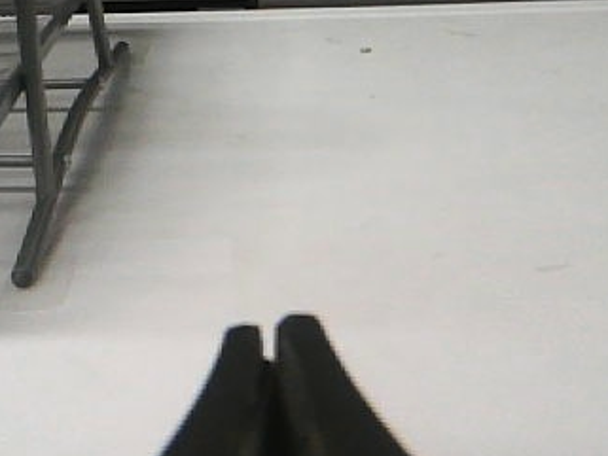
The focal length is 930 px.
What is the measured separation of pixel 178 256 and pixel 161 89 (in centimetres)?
19.6

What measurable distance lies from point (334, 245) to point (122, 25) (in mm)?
344

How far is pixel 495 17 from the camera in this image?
71.5 cm

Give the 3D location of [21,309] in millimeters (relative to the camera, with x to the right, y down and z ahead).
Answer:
(-129, 37, 426)

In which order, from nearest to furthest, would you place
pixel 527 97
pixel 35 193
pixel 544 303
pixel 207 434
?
pixel 207 434, pixel 544 303, pixel 35 193, pixel 527 97

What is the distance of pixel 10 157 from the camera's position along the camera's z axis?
0.51 meters

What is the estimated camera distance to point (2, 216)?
1.614 ft

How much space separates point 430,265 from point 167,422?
0.15 metres

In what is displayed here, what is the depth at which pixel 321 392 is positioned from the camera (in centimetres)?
9.5

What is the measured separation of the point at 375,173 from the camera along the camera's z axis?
52.3 centimetres

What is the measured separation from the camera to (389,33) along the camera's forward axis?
27.30 inches

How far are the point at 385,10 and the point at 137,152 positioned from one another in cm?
27.8

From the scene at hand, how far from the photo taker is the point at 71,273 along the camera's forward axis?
44.9 cm

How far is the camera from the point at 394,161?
20.96 inches

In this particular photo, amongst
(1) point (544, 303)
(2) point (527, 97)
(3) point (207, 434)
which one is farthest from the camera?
(2) point (527, 97)

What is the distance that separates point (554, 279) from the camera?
437 millimetres

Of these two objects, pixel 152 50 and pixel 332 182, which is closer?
pixel 332 182

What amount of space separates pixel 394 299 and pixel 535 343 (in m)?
0.06

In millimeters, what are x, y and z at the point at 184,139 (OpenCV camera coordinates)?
(-73, -54, 563)

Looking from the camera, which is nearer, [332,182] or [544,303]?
[544,303]

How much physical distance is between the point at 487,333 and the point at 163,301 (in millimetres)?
144

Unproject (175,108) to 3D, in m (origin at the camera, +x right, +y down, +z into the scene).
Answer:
(-0.084, -0.077, 0.598)

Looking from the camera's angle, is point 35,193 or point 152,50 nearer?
point 35,193
